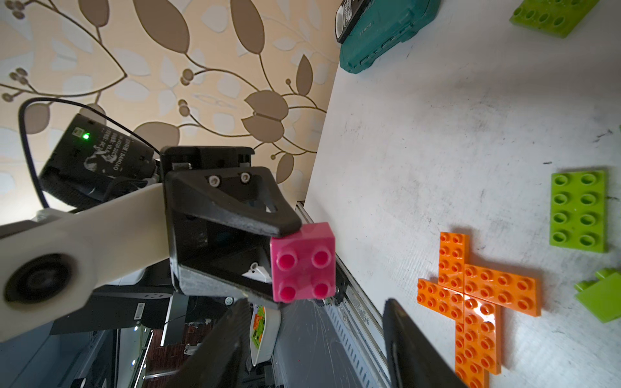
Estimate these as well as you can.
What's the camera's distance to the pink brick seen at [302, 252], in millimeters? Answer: Its depth is about 105mm.
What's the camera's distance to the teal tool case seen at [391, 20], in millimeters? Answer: Its depth is about 379mm.
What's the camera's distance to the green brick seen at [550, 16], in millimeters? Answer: Its depth is about 219mm.
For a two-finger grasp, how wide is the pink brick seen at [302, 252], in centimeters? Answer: Looks like 3.1cm.
